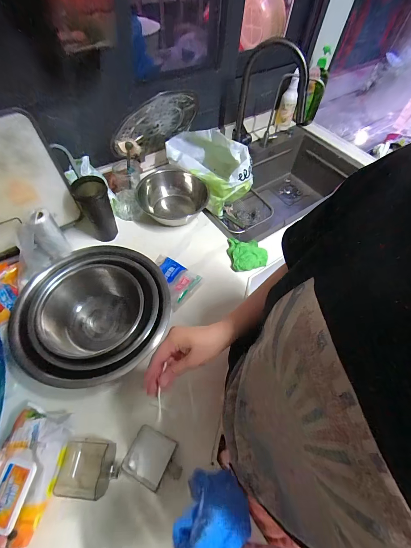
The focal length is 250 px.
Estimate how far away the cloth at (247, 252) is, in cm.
76.3
